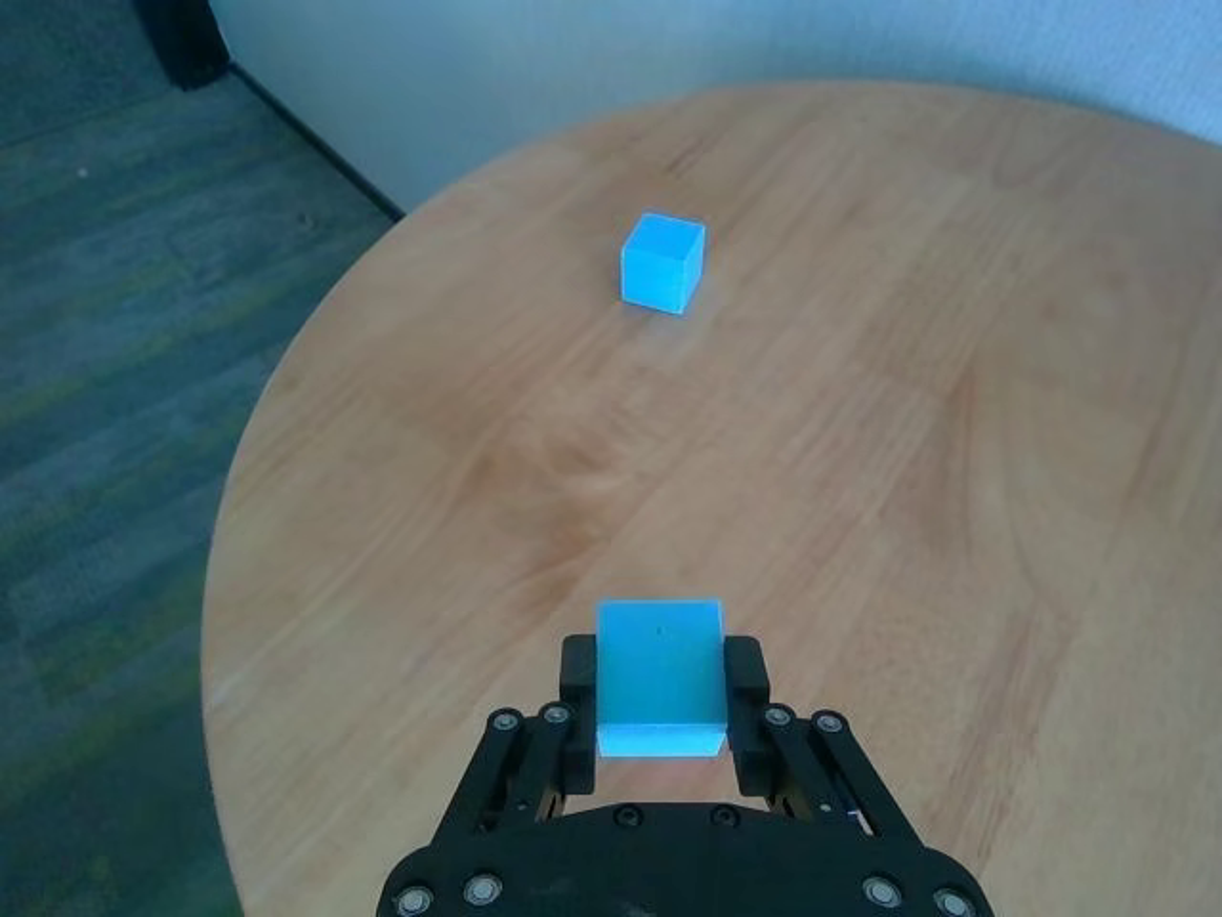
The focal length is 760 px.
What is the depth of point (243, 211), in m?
1.806
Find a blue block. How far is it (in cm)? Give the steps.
Position in the image: (659, 692)
Edge pixels: (661, 600), (661, 755)
Apparent size = 755 - 600 = 155 px
Physical size ~ 3.4 cm
Distance = focal length * physical size / apparent size = 760 * 3.4 / 155 = 16.7 cm
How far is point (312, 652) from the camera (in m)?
0.259
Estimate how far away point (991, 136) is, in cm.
44.4
